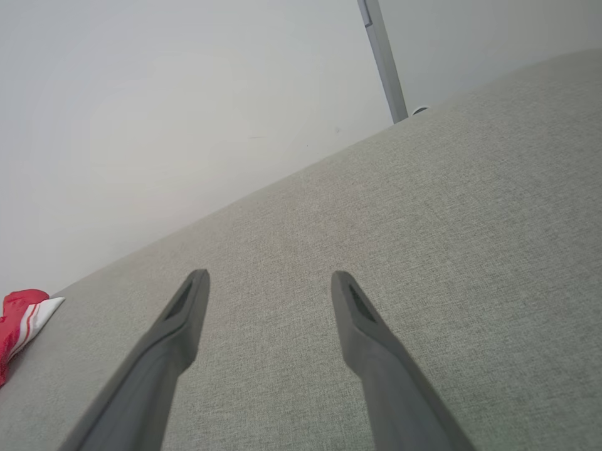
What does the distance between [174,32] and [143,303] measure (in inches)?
17.88

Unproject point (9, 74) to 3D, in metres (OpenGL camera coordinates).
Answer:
(-0.534, 0.281, -0.513)

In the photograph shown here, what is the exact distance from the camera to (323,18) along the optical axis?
1.730 feet

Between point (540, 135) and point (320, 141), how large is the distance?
0.408 meters

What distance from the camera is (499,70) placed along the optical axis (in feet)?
2.095

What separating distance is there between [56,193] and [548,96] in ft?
2.782

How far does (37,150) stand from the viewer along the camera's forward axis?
587 millimetres

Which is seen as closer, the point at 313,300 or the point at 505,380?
the point at 505,380

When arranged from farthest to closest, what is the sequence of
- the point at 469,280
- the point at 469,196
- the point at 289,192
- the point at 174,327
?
the point at 289,192 > the point at 469,196 > the point at 469,280 > the point at 174,327

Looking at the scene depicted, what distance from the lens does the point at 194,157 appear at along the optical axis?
629 mm

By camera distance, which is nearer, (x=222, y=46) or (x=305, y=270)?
(x=305, y=270)

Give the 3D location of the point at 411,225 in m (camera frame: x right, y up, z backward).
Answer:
(0.084, 0.000, -0.248)

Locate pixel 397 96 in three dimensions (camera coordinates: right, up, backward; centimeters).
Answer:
(18.4, 24.8, -63.4)

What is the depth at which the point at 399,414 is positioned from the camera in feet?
0.203

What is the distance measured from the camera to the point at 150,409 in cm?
6.0

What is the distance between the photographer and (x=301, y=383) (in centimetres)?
18.6

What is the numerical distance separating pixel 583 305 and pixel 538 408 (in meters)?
0.060

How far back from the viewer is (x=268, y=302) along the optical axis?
9.73 inches

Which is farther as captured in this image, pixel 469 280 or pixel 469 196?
pixel 469 196

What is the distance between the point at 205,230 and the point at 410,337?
30.8 cm

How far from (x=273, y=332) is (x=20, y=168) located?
0.724 metres

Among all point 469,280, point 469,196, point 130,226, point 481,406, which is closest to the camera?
point 481,406

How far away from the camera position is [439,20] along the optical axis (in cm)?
58.4
